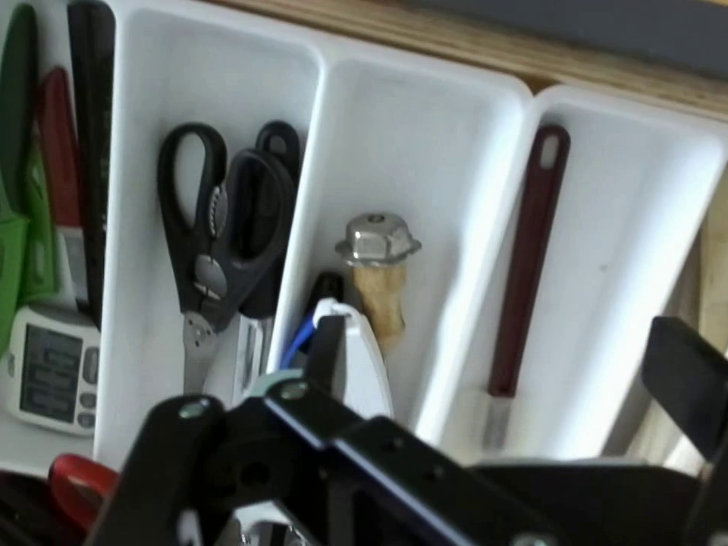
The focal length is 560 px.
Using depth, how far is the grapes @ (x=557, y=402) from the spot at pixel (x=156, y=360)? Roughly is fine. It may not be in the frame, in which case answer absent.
absent

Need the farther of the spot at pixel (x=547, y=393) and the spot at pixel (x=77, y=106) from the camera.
It would be the spot at pixel (x=547, y=393).

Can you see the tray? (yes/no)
yes

